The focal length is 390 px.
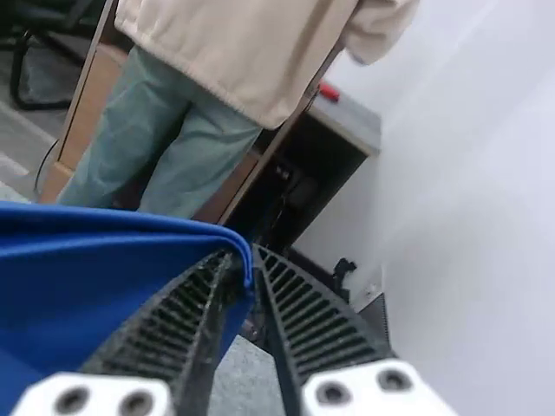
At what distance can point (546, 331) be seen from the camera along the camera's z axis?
72.8 cm

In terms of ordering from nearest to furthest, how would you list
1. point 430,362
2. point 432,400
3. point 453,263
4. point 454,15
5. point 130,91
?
point 432,400 < point 130,91 < point 430,362 < point 453,263 < point 454,15

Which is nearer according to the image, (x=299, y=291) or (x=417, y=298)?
(x=299, y=291)

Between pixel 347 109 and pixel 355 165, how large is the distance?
21.6cm

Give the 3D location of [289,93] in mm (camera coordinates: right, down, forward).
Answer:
(35, -232, 833)

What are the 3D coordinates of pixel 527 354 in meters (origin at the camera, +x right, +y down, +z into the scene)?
(0.479, 0.285, 0.739)

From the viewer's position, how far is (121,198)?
1.074 m

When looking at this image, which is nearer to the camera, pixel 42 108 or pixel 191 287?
pixel 191 287

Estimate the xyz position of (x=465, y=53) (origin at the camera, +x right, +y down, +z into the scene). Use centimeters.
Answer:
(69.3, -53.9, 142.3)

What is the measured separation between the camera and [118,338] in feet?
0.292

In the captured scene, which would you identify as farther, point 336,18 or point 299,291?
point 336,18

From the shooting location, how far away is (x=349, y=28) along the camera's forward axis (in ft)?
2.520

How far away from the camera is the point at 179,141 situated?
0.920 meters

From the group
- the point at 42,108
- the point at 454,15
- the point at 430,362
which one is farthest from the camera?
the point at 42,108

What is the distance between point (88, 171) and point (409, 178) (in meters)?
1.150

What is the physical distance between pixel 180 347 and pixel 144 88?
33.04 inches

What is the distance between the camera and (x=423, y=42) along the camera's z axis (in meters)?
1.496

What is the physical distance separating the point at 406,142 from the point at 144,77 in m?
1.079

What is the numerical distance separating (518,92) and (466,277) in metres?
0.699

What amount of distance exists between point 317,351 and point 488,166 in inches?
53.79

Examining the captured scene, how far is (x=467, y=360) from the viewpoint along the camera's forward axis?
87.3cm

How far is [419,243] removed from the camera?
1.401 m

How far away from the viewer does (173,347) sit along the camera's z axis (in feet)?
0.293
